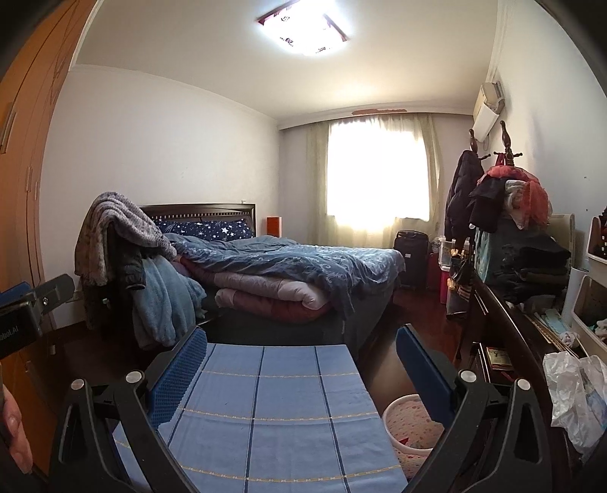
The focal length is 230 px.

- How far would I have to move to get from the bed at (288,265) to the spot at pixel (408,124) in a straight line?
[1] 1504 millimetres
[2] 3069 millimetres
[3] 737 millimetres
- 2
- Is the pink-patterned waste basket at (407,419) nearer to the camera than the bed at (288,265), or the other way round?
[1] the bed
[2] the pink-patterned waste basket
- 2
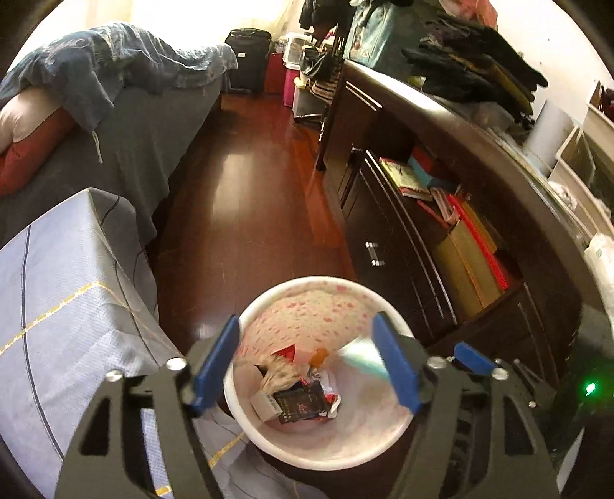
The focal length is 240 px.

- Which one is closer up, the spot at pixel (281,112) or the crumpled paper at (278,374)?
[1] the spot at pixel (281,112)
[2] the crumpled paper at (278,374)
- 2
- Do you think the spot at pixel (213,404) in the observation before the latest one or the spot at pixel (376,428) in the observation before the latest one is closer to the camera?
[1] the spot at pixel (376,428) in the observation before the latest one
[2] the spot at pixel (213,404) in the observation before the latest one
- 1
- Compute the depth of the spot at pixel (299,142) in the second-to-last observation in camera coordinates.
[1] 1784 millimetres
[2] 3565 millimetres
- 2
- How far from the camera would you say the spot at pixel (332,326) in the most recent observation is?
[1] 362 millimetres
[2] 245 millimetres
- 1
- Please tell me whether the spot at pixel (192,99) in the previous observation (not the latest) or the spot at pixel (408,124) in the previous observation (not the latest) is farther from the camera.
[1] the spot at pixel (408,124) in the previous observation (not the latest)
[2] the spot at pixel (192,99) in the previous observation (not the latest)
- 1
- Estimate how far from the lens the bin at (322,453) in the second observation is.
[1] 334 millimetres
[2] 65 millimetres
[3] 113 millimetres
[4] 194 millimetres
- 4
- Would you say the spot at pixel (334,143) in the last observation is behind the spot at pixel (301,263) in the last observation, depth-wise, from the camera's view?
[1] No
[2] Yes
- 2
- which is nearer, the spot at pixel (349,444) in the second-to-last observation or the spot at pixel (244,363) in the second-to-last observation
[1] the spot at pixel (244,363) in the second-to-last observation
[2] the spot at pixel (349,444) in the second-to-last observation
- 2
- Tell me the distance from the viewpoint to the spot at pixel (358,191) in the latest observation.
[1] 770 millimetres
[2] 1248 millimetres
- 1
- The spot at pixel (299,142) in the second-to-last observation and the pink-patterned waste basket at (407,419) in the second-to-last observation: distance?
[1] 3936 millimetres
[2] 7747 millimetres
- 1
